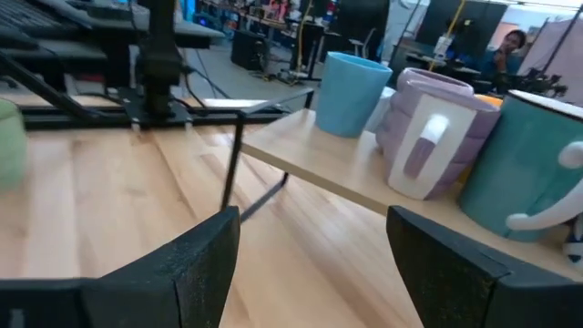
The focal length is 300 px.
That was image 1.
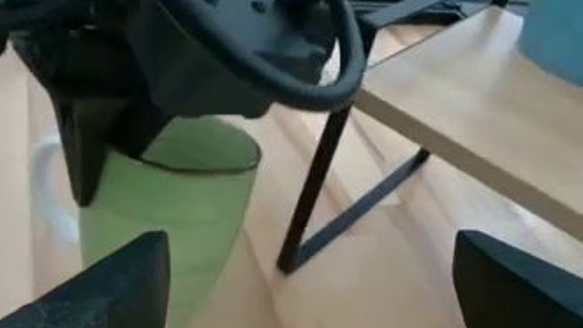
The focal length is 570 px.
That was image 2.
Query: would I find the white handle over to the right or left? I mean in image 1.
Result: Right
